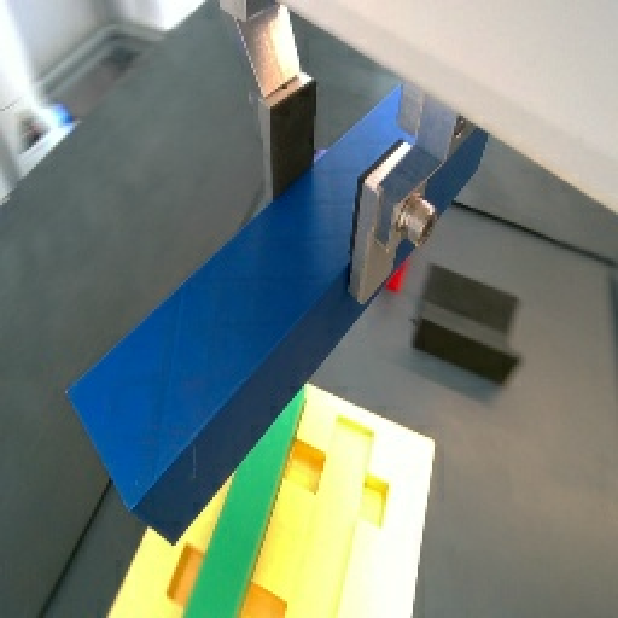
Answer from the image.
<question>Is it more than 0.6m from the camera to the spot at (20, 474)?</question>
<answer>no</answer>
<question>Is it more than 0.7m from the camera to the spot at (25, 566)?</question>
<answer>no</answer>
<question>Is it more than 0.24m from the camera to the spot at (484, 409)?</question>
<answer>yes</answer>
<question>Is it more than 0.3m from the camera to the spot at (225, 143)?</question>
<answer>yes</answer>
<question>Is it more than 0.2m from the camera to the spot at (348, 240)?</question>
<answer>no</answer>
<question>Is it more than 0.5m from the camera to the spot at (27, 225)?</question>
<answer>no</answer>
